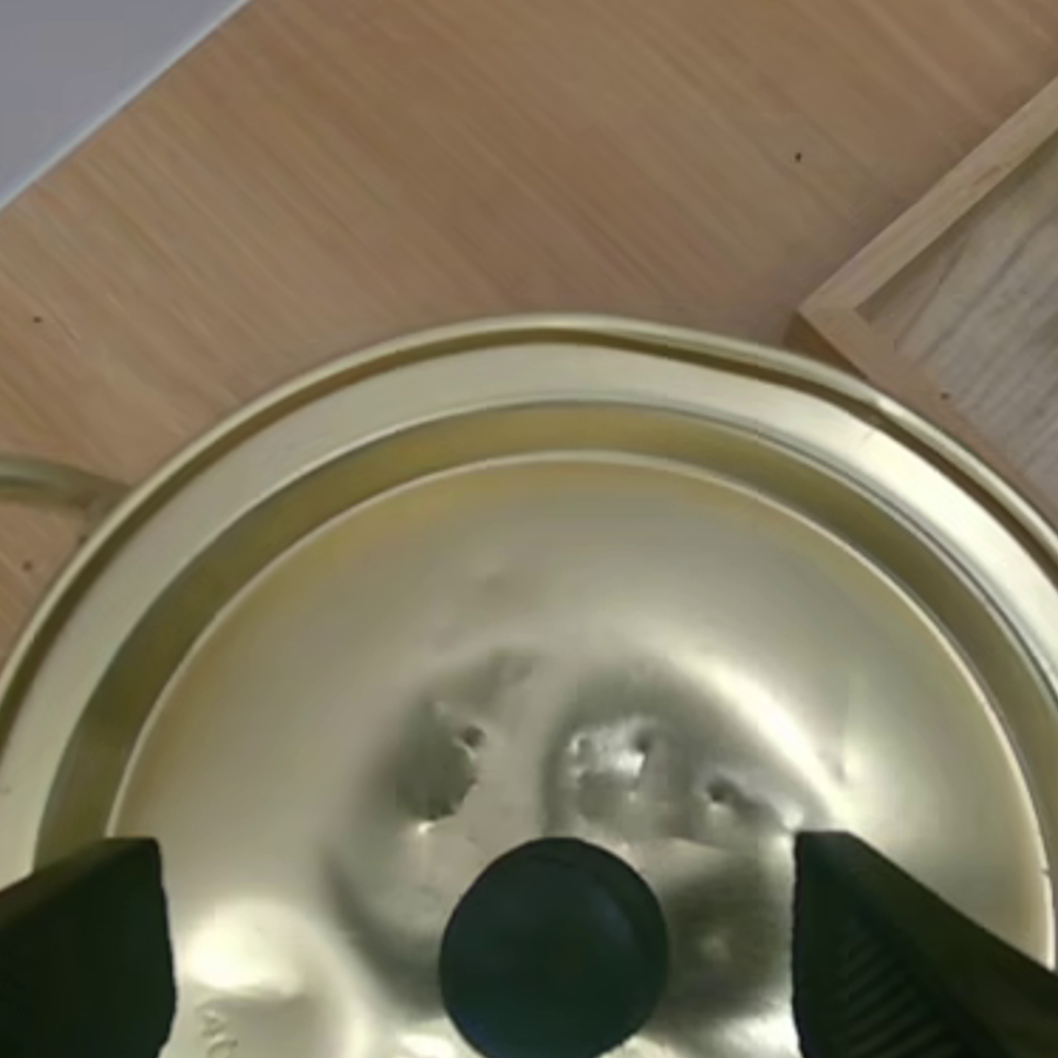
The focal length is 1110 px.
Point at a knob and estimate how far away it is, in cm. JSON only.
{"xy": [553, 951], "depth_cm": 12.1}
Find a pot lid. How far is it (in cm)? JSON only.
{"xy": [606, 725], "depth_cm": 14.9}
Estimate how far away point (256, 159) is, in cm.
24.7
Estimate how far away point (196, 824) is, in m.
0.155
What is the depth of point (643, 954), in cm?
12.5
